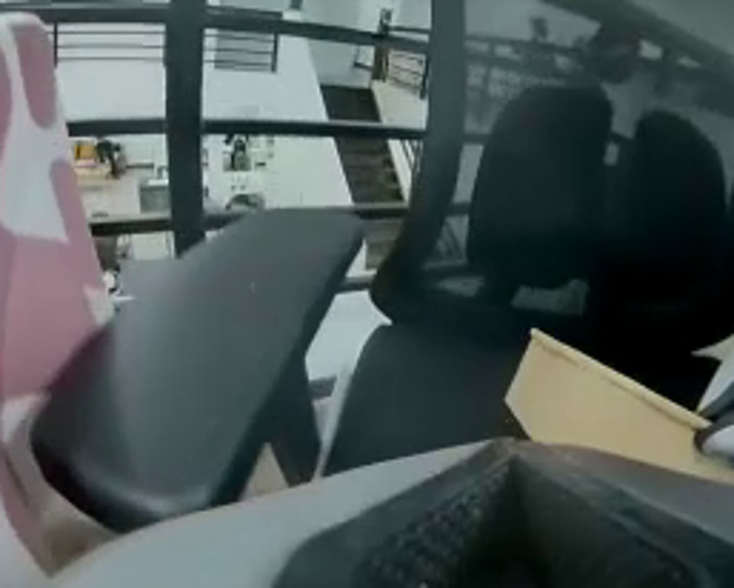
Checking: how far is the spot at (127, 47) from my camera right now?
About 5.020m
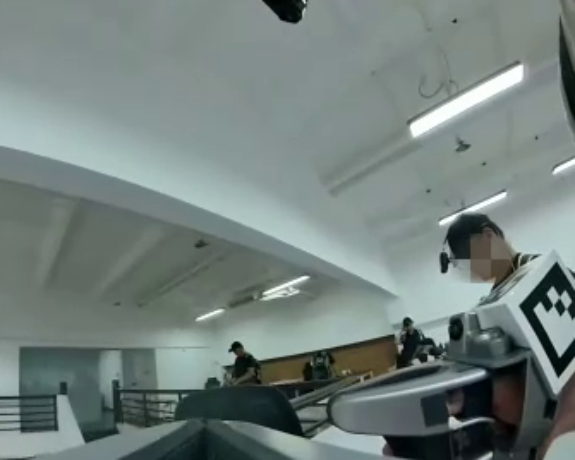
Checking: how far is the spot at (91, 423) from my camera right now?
About 3.720m
